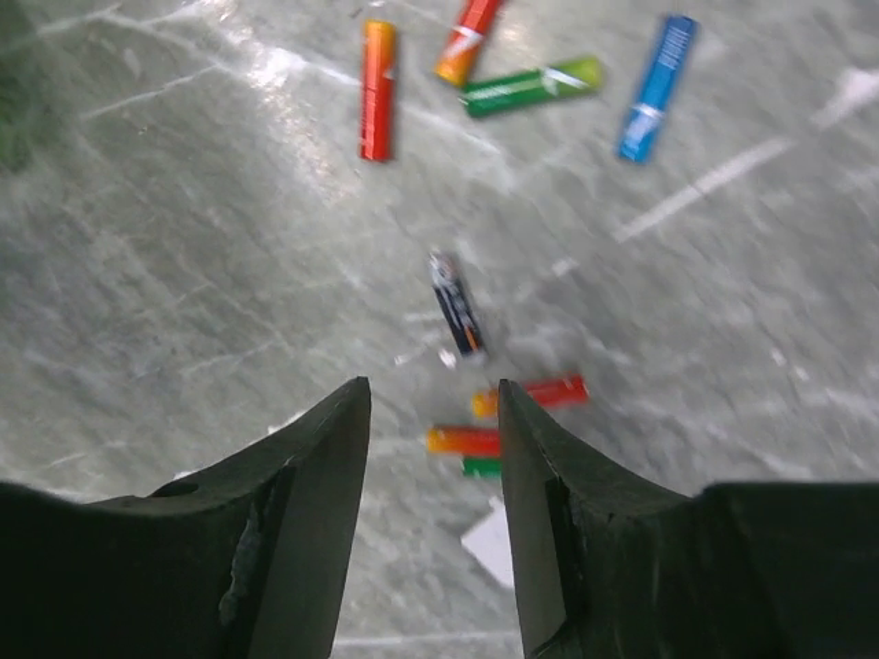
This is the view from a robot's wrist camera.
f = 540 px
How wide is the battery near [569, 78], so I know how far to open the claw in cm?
1.0
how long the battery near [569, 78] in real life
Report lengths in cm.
4.4
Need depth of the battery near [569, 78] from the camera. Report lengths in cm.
16.8
